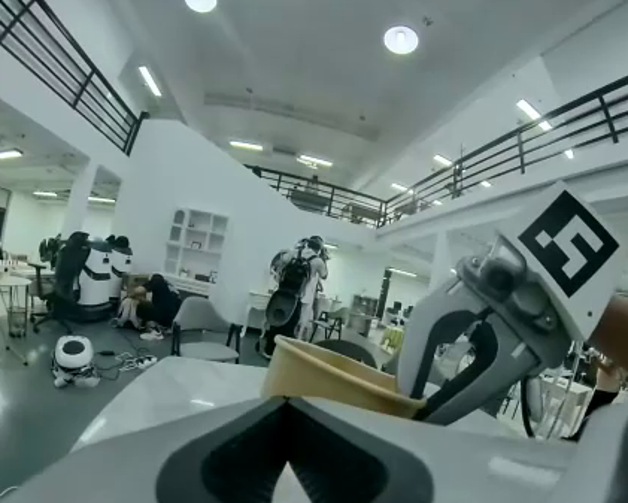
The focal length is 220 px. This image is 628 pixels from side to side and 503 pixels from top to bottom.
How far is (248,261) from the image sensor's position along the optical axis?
11.503ft

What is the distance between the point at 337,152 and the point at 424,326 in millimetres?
7983

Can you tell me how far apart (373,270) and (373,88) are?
4.70 m

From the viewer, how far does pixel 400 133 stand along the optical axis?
17.902 ft

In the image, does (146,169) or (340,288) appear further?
(340,288)

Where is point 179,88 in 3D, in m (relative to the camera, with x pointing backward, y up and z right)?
(-4.339, 4.026, -3.009)

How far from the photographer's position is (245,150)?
7.72 meters

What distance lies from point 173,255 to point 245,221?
1288 mm

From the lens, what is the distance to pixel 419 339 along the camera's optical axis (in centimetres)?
15.2

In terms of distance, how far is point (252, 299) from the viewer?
3228mm

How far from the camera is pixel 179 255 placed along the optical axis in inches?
125.72

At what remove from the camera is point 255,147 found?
750.7 centimetres

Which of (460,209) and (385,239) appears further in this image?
(385,239)

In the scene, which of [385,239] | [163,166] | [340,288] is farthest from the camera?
[340,288]

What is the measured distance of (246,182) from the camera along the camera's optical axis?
365.5cm

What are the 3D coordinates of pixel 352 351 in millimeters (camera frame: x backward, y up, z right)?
(-1615, -753, 311)

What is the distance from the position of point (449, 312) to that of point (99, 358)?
2.42 meters
